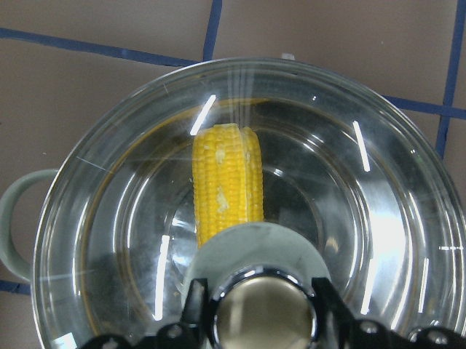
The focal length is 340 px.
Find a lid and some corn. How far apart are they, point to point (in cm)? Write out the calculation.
Lid: pixel (354, 179), depth ≈ 25.0 cm
Corn: pixel (227, 163), depth ≈ 22.6 cm
Difference in the image plane ≈ 9.5 cm
Depth difference = 25.0 - 22.6 = 2.4 cm
Total distance = √(difference in the image plane² + depth difference²) = √(9.5² + 2.4²) = 9.8 cm
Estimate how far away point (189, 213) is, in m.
0.28
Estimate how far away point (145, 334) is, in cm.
24.2
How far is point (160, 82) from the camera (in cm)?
18.8
